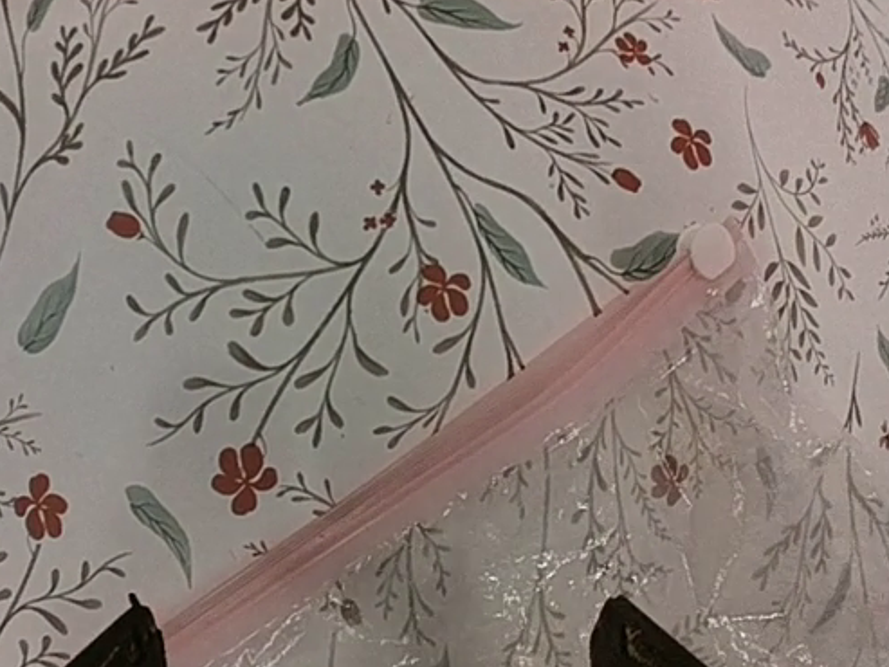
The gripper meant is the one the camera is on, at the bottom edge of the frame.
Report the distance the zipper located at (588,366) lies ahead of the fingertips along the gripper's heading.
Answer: 82 mm
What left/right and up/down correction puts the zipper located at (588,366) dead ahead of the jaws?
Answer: right by 61 mm / up by 6 mm
